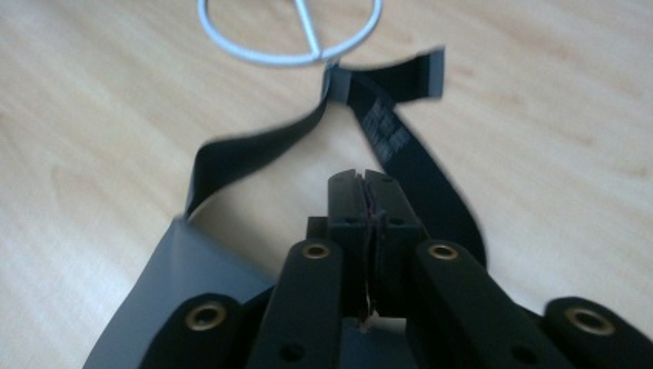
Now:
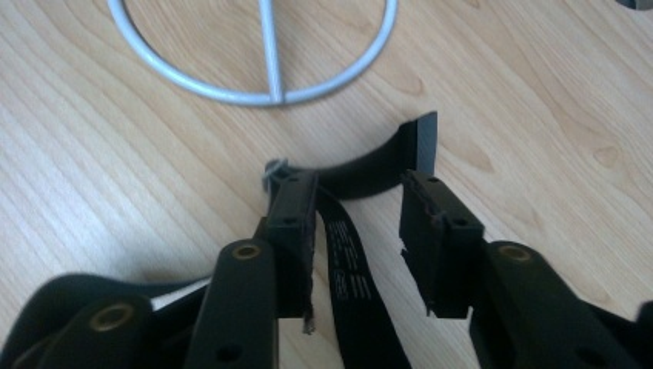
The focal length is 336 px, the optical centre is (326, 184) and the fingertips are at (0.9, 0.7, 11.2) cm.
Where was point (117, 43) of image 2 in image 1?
[211, 46]
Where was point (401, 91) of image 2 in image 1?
[398, 40]
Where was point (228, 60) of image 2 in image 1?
[282, 44]
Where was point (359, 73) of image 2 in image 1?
[367, 33]
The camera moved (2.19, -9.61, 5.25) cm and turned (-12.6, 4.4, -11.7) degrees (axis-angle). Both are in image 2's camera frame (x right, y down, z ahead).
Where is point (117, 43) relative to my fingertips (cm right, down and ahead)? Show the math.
In image 1: (211, 46)
Lens distortion: small
Corrected for the turn = (211, 46) rotated by (12.6, -4.4, 11.7) degrees = (207, -85)
Parallax in y = -85 − 43 = -128 px
Pixels from centre = -85 − 184 = -269 px
Depth = (focal length × move down − pixels from centre × move ahead) ÷ parallax = (336 × (-9.61) − (-269) × 5.25) ÷ (-128) = (-3228.96 − (-1412.25)) ÷ (-128) = -1816.71 ÷ (-128) = 14.2 cm
Right of the camera = (x − centre x) × depth ÷ focal length = (117 − 326) × 14.2 ÷ 336 = -8.8 cm
Down from the camera = (y − centre y) × depth ÷ focal length = (43 − 184) × 14.2 ÷ 336 = -6.0 cm
From the fingertips = (right, down, depth) − fingertips = (-8.8, -6.0, 14.2) − (0.9, 0.7, 11.2) = (-9.7, -6.7, 3.0) cm
Between the fingers? no
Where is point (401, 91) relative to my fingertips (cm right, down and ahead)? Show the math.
In image 1: (398, 40)
Lens distortion: small
Corrected for the turn = (398, 40) rotated by (12.6, -4.4, 11.7) degrees = (417, -36)
Parallax in y = -36 − 91 = -127 px
Pixels from centre = -36 − 184 = -220 px
Depth = (focal length × move down − pixels from centre × move ahead) ÷ parallax = (336 × (-9.61) − (-220) × 5.25) ÷ (-127) = (-3228.96 − (-1155)) ÷ (-127) = -2073.96 ÷ (-127) = 16.3 cm
Right of the camera = (x − centre x) × depth ÷ focal length = (401 − 326) × 16.3 ÷ 336 = 3.6 cm
Down from the camera = (y − centre y) × depth ÷ focal length = (91 − 184) × 16.3 ÷ 336 = -4.5 cm
From the fingertips = (right, down, depth) − fingertips = (3.6, -4.5, 16.3) − (0.9, 0.7, 11.2) = (2.7, -5.2, 5.1) cm
Between the fingers? no
